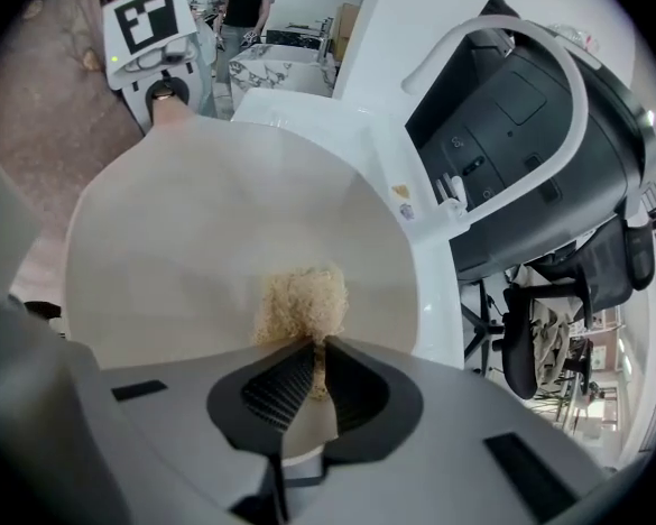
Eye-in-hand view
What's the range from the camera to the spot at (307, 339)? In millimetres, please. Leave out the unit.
106
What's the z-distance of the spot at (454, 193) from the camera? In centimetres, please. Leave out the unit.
47.5
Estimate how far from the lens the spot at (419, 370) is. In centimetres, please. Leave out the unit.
6.3
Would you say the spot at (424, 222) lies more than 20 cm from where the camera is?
yes
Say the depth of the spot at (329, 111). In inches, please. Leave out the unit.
15.1
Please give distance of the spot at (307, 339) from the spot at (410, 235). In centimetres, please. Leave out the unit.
27.6
